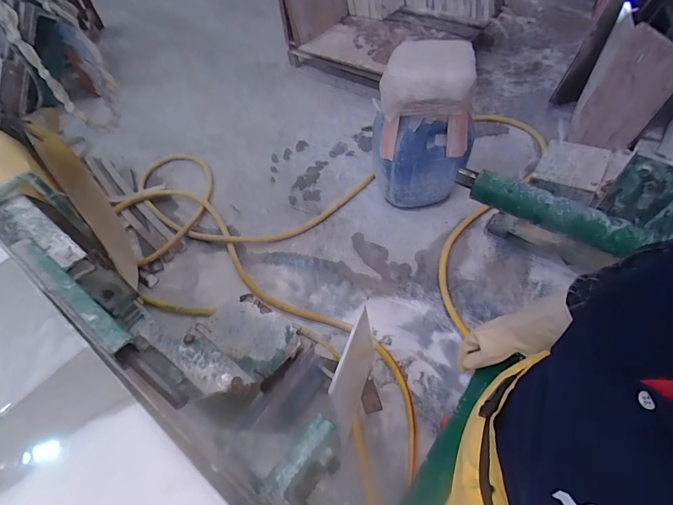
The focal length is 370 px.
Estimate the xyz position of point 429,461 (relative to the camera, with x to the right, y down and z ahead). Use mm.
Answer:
(150, 339, 596)

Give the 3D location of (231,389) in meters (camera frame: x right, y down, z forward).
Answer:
(-0.236, 0.307, 0.823)

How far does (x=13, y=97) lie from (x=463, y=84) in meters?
1.31

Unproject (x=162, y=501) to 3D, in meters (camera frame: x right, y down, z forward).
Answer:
(-0.216, 0.309, 0.456)

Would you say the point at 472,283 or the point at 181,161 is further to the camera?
the point at 181,161

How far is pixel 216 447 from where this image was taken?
629mm

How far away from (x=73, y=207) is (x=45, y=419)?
72.5 centimetres

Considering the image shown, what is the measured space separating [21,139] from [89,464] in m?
0.85

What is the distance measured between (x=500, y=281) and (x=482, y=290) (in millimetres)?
87

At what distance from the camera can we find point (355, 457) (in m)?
1.03

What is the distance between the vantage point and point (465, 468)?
423 mm

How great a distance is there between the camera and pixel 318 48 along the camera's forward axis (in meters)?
2.22

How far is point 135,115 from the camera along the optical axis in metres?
2.16

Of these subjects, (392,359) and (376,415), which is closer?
(376,415)

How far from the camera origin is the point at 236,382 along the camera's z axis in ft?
2.83

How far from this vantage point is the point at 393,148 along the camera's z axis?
1451 millimetres

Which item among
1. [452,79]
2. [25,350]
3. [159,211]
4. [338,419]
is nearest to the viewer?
[25,350]

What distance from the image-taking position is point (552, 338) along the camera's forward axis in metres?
0.52

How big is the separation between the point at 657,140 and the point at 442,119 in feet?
2.49

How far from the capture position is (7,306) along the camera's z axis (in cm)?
65.0

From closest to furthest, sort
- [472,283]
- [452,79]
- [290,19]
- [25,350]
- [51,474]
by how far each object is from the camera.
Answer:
1. [51,474]
2. [25,350]
3. [452,79]
4. [472,283]
5. [290,19]

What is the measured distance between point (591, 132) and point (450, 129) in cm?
67.8
